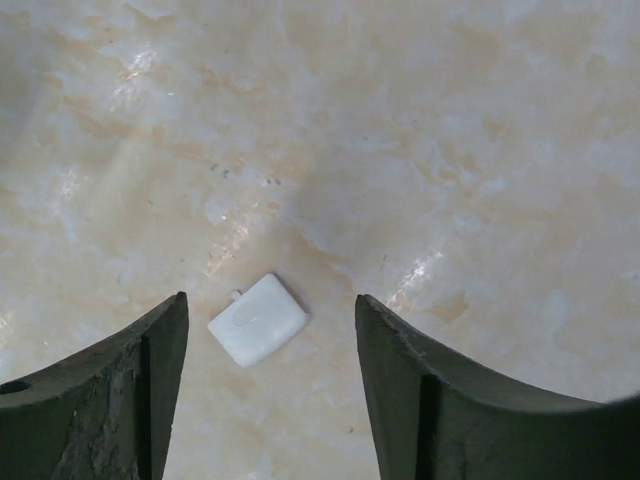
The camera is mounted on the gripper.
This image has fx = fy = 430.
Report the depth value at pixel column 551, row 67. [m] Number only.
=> 0.213
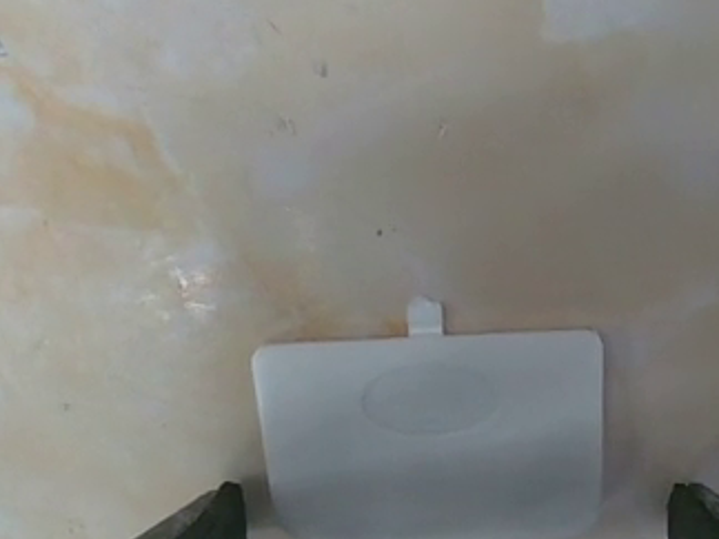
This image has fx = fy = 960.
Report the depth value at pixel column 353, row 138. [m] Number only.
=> 0.125
